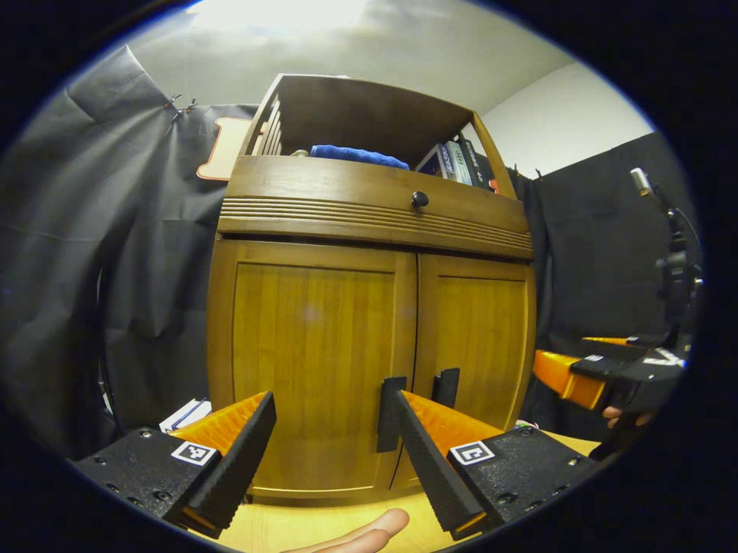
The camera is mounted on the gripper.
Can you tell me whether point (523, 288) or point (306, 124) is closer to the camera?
Point (523, 288).

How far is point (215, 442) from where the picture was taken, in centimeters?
Roughly 6.8 cm.

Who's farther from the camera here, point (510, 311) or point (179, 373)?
Point (179, 373).

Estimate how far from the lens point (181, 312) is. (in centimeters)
Roughly 52.6 cm.

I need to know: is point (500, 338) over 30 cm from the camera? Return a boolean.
True

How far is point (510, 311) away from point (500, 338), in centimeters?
Roughly 5.7 cm.

